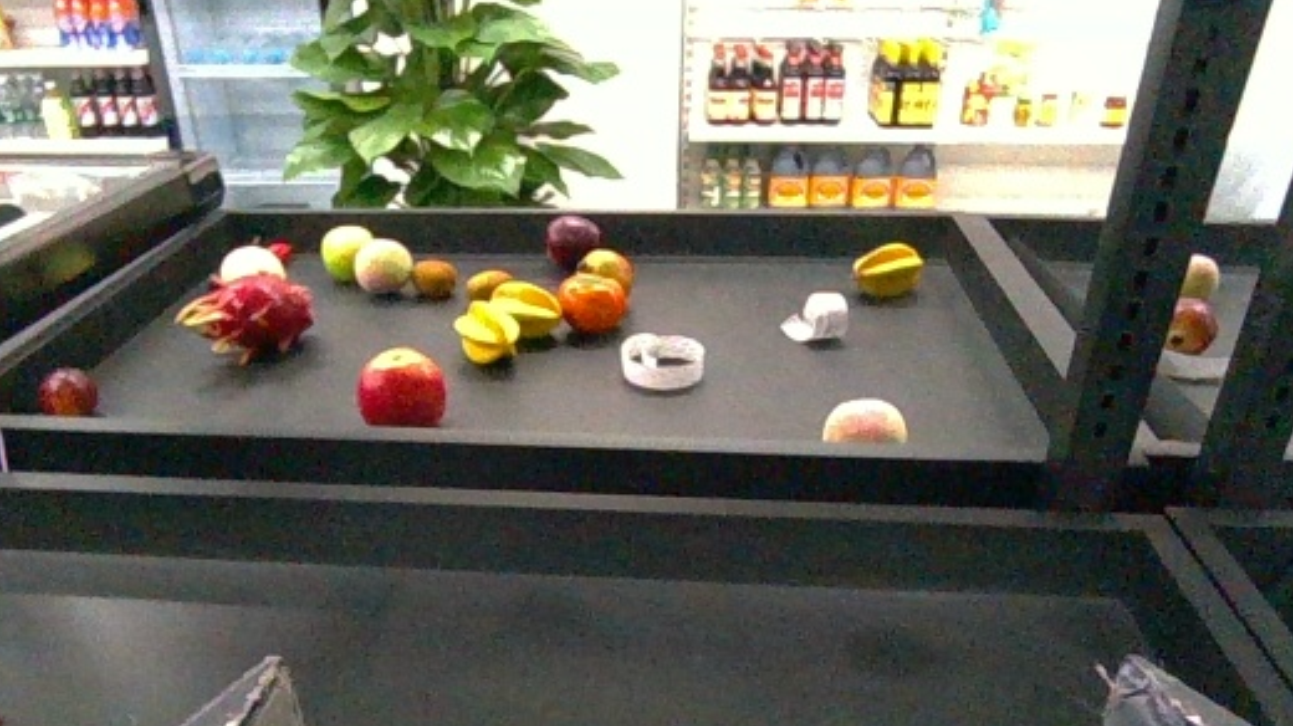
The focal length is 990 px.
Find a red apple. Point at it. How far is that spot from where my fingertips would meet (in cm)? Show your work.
Where the fingertips would meet: at (678, 681), depth ≈ 10.0 cm
Red apple: at (404, 384), depth ≈ 103.0 cm
Ahead = object depth - fingertip depth = 103.0 - 10.0 = 93.0 cm
Right of the fingertips ≈ -21.2 cm
Down from the fingertips ≈ -10.0 cm
Straight-line distance = √(ahead² + right² + down²) = √(93.0² + (-21.2)² + (-10.0)²) = 95.9 cm
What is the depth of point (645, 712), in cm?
69.5
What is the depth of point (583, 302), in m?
1.24
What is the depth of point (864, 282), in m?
1.34
